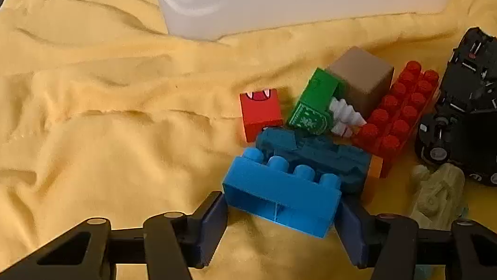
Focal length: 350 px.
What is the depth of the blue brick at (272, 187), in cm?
14.2
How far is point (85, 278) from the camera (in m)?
0.061
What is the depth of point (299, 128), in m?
0.170
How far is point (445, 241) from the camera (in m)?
0.087
